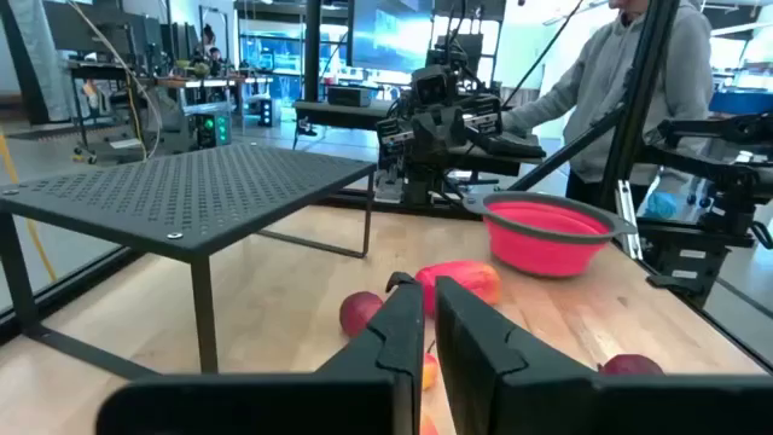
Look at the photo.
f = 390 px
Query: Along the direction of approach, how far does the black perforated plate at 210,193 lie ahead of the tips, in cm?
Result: Around 23.8 cm forward.
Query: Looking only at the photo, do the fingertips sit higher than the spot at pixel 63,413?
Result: Yes.
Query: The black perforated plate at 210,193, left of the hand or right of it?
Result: Confirmed: left.
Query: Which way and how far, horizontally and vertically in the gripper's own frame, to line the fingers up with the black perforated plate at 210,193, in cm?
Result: Move 17.1 cm left and 4.0 cm down.
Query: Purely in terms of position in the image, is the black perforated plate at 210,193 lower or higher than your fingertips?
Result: In the image, the black perforated plate at 210,193 appears higher than the fingertips.
